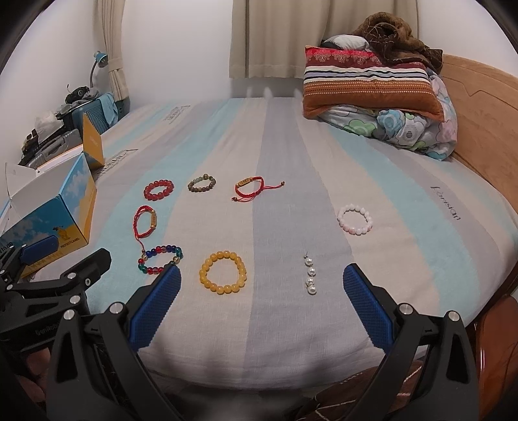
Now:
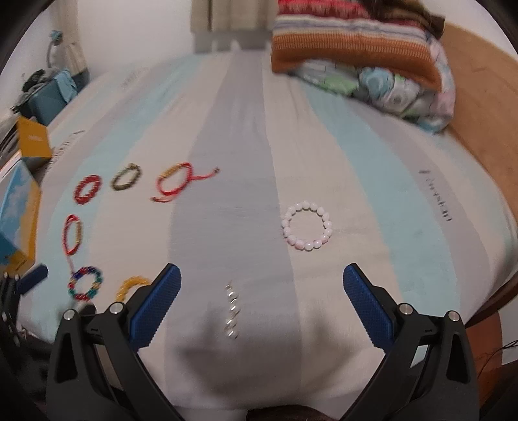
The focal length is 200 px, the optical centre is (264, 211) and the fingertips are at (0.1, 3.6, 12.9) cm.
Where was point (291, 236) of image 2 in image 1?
[345, 225]
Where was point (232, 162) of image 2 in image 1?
[291, 180]
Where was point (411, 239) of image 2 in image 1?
[429, 231]
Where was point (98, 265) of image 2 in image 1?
[176, 245]
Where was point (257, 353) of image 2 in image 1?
[333, 305]
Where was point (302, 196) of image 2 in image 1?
[348, 202]
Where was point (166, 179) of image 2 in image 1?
[242, 186]
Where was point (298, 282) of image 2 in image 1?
[354, 254]
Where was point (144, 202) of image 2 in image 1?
[224, 201]
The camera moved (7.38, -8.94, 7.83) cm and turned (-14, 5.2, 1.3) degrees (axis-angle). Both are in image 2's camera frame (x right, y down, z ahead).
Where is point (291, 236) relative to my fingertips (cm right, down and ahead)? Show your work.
Same point in image 1: (345, 225)
Lens distortion: small
Corrected for the turn = (345, 225) rotated by (14, -5.2, -1.3) degrees = (325, 174)
Disparity in y = 174 - 236 = -62 px
Pixels from centre = 174 - 211 = -37 px
Depth = (focal length · move down - pixels from centre · move ahead) / disparity = (200 · (-8.94) - (-37) · 7.83) / (-62) = (-1788 - (-289.71)) / (-62) = -1498.29 / (-62) = 24.2 cm
Right of the camera = (x - centre x) · depth / focal length = (291 - 264) · 24.2 / 200 = 3.3 cm
Down from the camera = (y - centre y) · depth / focal length = (236 - 211) · 24.2 / 200 = 3.0 cm
From the fingertips = (right, down, depth) - fingertips = (3.3, 3.0, 24.2) - (0.1, 3.6, 12.9) = (3.2, -0.6, 11.3) cm
Would closing now pinch that exact spot? no
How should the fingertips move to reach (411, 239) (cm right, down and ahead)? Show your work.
Same point in image 1: (429, 231)
Lens distortion: large, but it has little effect on this depth
Corrected for the turn = (429, 231) rotated by (14, -5.2, -1.3) degrees = (401, 179)
Disparity in y = 179 - 239 = -60 px
Pixels from centre = 179 - 211 = -32 px
Depth = (focal length · move down - pixels from centre · move ahead) / disparity = (200 · (-8.94) - (-32) · 7.83) / (-60) = (-1788 - (-250.56)) / (-60) = -1537.44 / (-60) = 25.6 cm
Right of the camera ≈ 23.7 cm
Down from the camera ≈ 4.5 cm
From the fingertips = (right, down, depth) - fingertips = (23.7, 4.5, 25.6) - (0.1, 3.6, 12.9) = (23.6, 0.9, 12.7) cm
Would closing now pinch that exact spot? no
